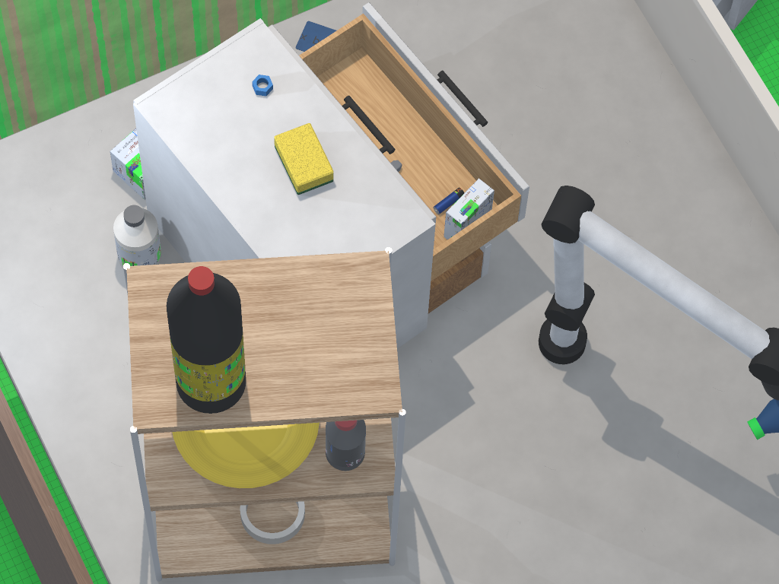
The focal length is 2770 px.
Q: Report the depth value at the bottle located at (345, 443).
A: Around 12.0 feet.
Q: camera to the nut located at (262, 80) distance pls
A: Around 12.8 feet.
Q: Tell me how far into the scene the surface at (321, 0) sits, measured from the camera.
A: Around 16.3 feet.
